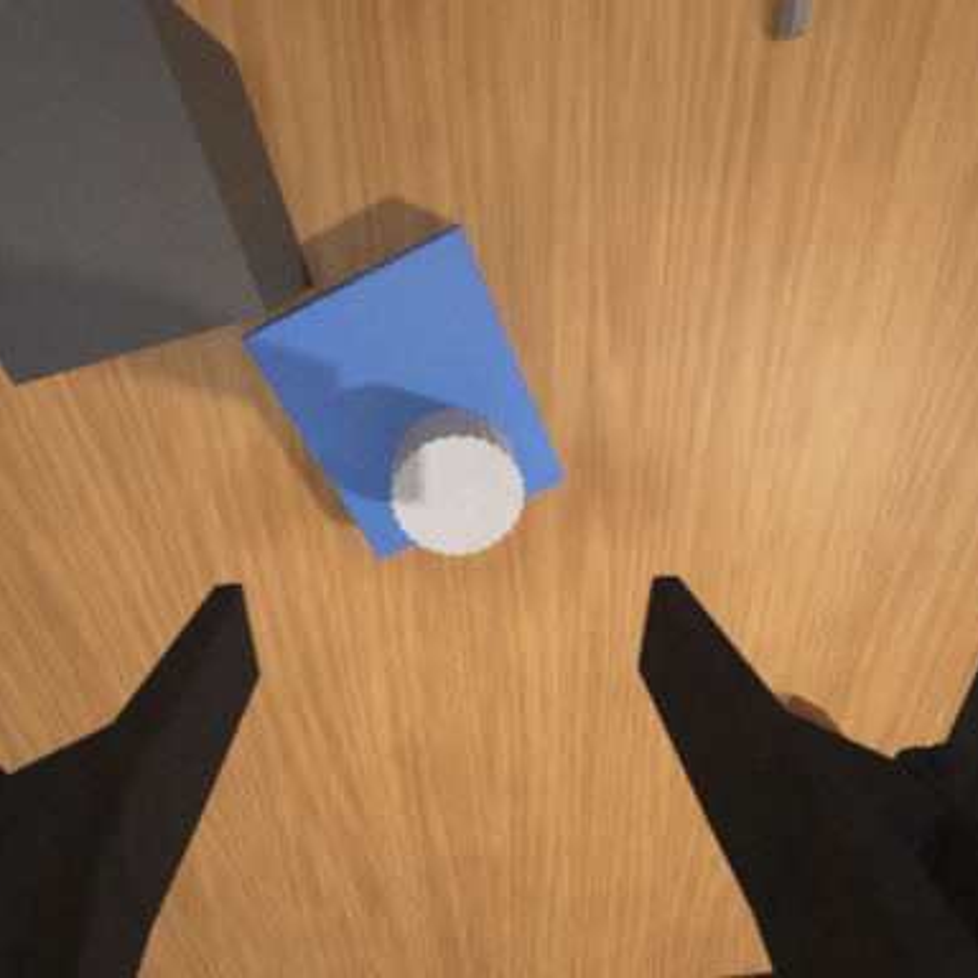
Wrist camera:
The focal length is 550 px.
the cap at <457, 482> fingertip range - 2 in
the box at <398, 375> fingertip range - 3 in
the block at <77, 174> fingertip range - 4 in
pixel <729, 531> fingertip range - 6 in
